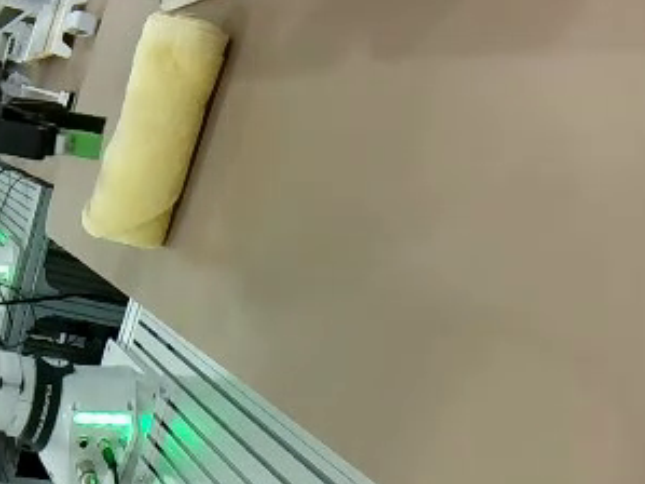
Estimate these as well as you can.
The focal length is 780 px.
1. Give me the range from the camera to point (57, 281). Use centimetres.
Somewhere near 195.3 centimetres.
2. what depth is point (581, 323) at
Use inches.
I'd say 12.8 inches.
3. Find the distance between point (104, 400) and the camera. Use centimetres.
About 97.8 centimetres from the camera.
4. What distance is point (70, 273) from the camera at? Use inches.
The depth is 77.7 inches.
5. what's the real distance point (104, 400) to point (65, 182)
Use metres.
Just about 0.318 metres.
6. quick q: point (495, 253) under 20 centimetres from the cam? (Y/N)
N.
